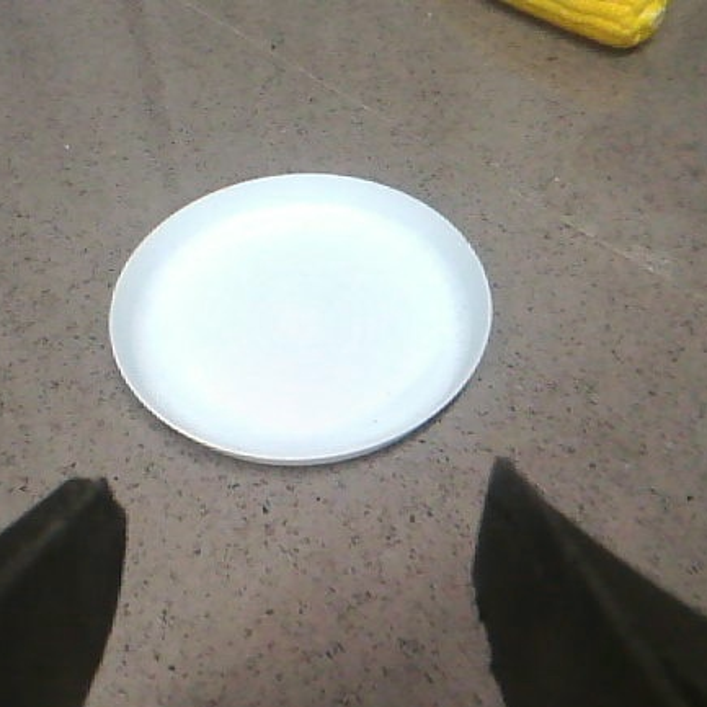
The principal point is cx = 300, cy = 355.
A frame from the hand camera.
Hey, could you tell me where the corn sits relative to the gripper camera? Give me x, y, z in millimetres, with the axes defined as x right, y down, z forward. [204, -206, 515]
